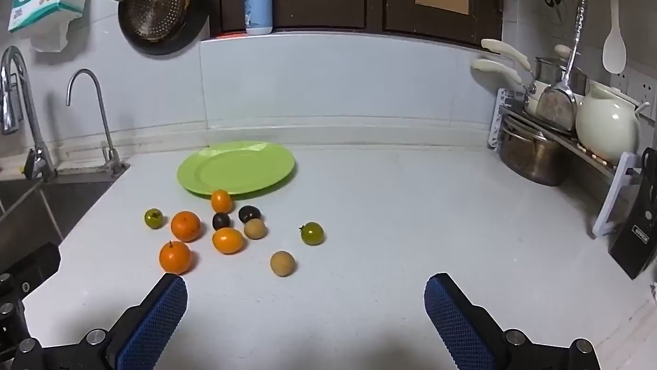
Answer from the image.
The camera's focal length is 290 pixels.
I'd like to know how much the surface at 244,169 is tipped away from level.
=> about 1 degree
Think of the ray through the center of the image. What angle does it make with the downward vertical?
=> about 61 degrees
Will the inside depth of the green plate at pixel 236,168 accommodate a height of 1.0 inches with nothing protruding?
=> no
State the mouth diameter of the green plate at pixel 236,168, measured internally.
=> about 7.4 inches
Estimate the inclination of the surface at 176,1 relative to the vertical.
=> about 3 degrees
